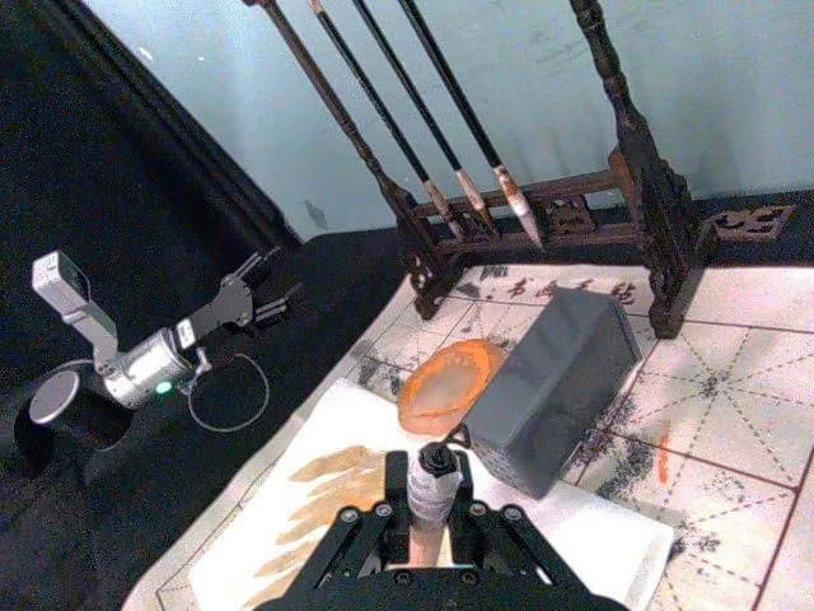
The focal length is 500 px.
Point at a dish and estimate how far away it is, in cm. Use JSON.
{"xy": [445, 379], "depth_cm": 42.4}
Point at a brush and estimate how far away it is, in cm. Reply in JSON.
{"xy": [435, 477], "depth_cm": 13.2}
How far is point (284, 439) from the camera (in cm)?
53.5
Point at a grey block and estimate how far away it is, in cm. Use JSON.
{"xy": [560, 383], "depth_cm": 29.2}
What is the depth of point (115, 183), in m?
0.959
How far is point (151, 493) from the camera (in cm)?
62.0
